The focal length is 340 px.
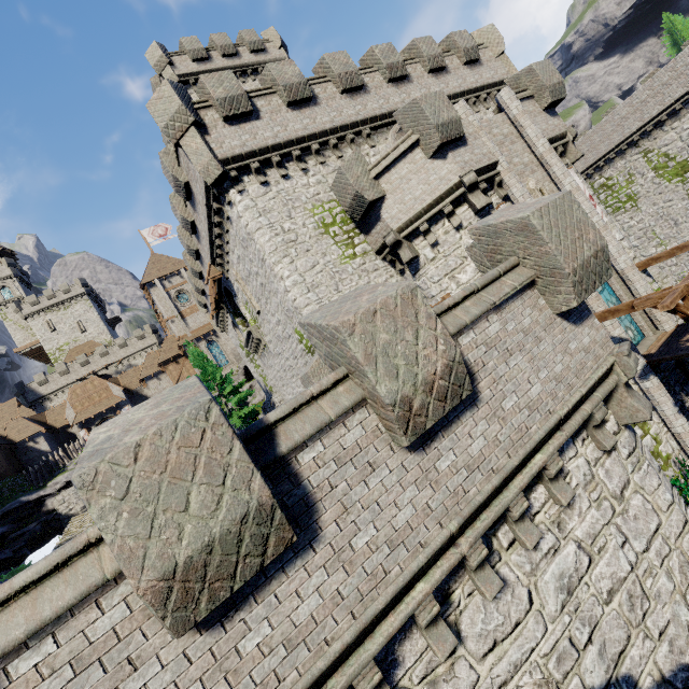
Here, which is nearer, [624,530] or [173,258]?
[624,530]

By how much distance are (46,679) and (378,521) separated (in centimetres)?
338

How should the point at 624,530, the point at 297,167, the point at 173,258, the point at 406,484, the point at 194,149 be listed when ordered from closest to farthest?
the point at 406,484 < the point at 624,530 < the point at 194,149 < the point at 297,167 < the point at 173,258

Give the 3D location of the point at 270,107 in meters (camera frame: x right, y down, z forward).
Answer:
(-3.18, -10.23, 14.84)

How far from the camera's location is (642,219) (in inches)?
1259

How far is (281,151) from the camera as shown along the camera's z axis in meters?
14.5

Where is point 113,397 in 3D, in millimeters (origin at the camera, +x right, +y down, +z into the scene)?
(-29242, 6748, 43625)

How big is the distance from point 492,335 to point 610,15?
117 meters

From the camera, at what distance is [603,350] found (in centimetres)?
649

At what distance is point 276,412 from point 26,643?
2.94m

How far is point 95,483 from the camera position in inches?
122

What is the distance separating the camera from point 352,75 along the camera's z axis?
53.4 feet

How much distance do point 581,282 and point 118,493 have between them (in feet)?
23.5

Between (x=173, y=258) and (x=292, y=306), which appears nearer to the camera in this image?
(x=292, y=306)

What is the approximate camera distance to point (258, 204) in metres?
13.9

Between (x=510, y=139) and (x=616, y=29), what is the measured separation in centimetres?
10492

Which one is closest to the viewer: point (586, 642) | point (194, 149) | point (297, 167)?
point (586, 642)

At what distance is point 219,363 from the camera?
142ft

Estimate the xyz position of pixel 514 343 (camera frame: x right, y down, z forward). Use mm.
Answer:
(2828, -9, 5746)

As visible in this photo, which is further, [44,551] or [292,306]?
[44,551]

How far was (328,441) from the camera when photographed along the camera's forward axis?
4.36 metres

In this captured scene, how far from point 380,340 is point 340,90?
1672 centimetres

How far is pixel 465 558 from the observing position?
4742 mm
